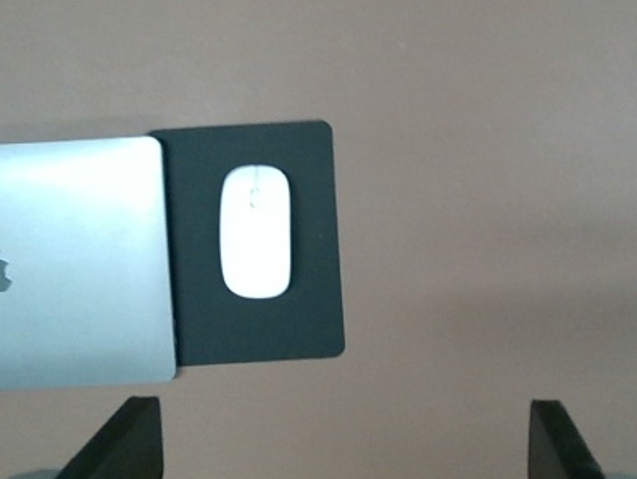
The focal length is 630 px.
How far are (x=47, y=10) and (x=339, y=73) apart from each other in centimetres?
25.7

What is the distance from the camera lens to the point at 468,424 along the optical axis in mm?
557

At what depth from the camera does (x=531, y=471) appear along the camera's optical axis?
14.8cm

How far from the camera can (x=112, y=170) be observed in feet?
1.81

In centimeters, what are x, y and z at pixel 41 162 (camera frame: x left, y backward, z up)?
(23.5, -55.5, 6.7)

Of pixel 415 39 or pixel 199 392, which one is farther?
pixel 199 392

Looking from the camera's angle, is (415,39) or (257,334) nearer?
(415,39)

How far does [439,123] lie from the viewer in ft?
1.74

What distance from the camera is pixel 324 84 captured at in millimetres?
536

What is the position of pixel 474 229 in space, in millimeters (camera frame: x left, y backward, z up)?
(-137, -539, 9)

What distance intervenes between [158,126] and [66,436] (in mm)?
284

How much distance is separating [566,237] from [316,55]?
0.27 metres

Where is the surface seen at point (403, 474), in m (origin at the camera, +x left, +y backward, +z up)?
(-0.077, -0.565, -0.209)

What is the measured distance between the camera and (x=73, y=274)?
1.851 ft

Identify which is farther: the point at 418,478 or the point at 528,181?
the point at 418,478

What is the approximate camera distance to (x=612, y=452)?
0.55 meters

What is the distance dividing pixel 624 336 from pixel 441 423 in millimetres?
181

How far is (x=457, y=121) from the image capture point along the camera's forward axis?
53.0 centimetres

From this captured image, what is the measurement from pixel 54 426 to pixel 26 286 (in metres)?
0.13

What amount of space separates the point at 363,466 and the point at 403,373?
0.09 m

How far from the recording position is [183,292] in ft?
1.85
